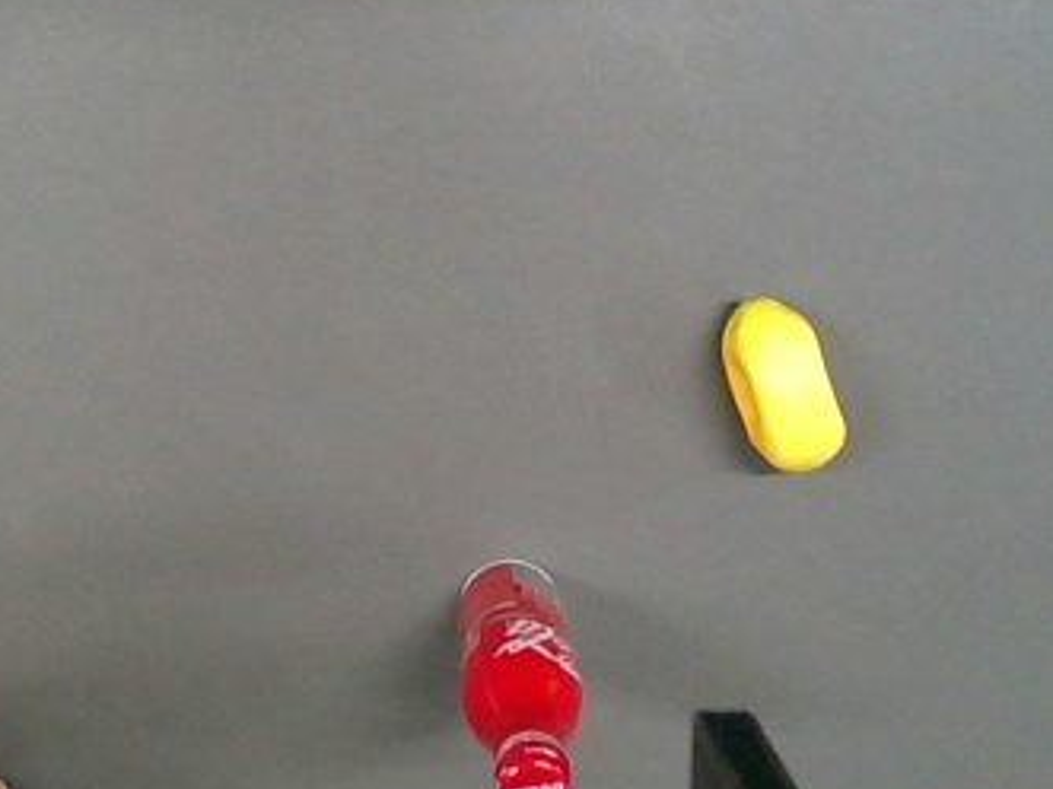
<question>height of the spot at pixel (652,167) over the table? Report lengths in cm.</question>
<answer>0</answer>
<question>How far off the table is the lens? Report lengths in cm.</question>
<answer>61</answer>
